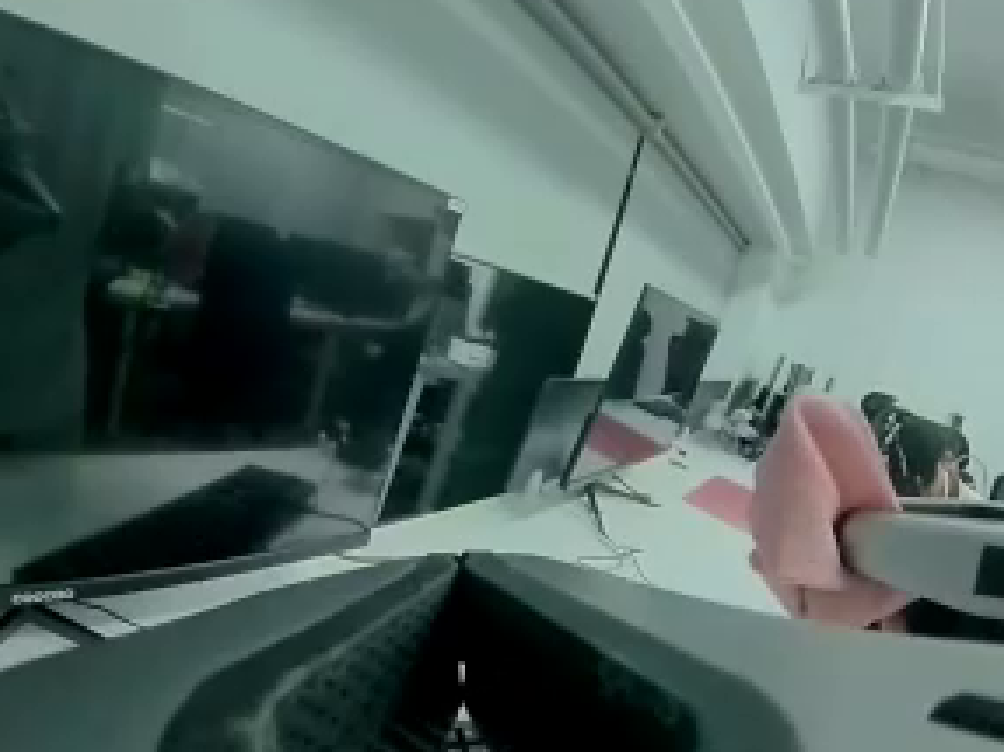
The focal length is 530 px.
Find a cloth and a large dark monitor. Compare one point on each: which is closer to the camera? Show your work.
Cloth: at (820, 470), depth ~ 19.0 cm
Large dark monitor: at (662, 344), depth ~ 96.4 cm
Comparison: 19.0 < 96.4
Answer: cloth
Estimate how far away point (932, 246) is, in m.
2.900
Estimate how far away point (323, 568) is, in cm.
60.4
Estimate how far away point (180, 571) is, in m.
0.364
